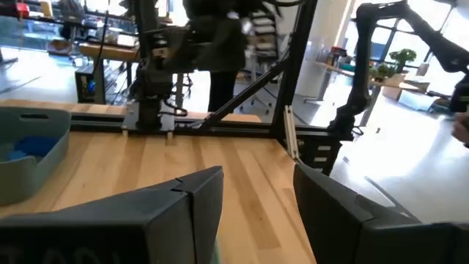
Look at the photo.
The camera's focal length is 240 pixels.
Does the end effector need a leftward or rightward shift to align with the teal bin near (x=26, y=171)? Left
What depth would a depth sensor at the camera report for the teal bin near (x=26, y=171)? About 337 mm
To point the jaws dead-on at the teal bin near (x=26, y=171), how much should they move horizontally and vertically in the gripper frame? Left: 313 mm, down: 109 mm
